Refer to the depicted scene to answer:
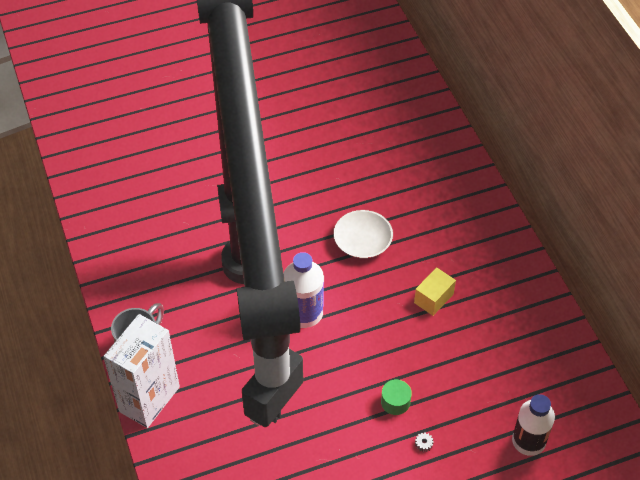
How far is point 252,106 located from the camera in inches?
56.69

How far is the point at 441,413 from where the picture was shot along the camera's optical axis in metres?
1.84

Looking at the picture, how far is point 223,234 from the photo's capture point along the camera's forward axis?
205.0cm

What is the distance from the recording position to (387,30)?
235.0 centimetres

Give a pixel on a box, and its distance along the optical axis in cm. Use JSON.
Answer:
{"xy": [142, 370], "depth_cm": 171.3}

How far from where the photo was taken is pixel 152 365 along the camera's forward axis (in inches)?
68.41

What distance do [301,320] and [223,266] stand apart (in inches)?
6.73

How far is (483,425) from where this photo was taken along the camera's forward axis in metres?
1.83

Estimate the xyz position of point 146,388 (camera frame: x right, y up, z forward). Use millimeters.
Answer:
(-259, -222, 1755)

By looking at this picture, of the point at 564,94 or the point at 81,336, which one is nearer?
the point at 564,94

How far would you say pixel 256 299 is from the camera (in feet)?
4.50

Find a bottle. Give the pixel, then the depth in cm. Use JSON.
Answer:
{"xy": [533, 425], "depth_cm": 173.1}

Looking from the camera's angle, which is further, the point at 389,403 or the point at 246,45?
the point at 389,403

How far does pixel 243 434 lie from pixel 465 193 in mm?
609

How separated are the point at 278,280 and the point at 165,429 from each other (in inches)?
21.11

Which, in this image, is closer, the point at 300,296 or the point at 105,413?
the point at 300,296

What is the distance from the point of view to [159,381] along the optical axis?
5.865 ft

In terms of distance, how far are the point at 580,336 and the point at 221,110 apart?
793 millimetres

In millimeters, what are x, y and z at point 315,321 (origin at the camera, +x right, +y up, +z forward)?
(-7, -134, 1932)
